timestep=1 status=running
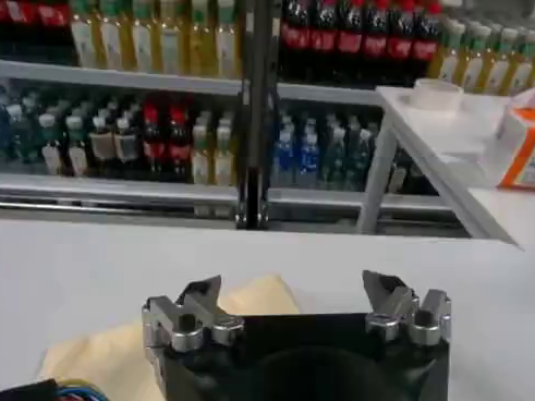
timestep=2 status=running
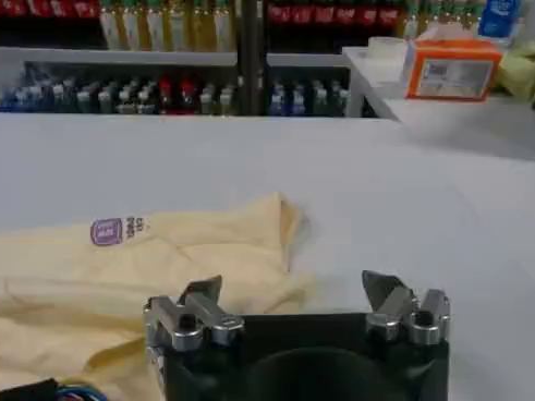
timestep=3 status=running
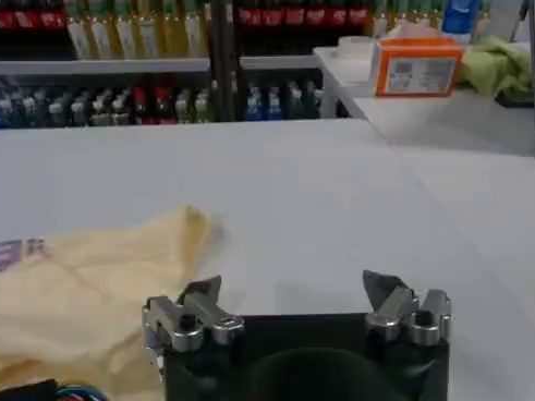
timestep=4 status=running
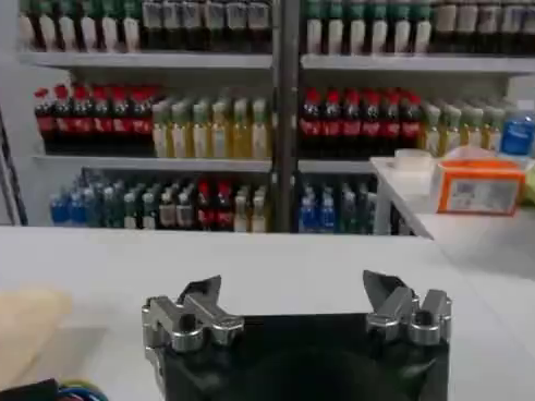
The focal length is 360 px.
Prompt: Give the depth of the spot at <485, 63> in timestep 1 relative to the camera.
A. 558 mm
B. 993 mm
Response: B

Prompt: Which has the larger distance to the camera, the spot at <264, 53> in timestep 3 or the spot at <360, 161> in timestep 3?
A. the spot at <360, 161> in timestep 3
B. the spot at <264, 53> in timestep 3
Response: B

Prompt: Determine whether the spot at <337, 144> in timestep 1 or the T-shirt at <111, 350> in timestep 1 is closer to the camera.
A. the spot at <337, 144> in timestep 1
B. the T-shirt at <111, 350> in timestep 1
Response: B

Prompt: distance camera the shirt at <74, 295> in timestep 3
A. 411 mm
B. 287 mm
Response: B

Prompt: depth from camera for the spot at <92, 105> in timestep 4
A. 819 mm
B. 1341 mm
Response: B

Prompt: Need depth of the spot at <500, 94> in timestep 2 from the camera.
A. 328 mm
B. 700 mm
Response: B

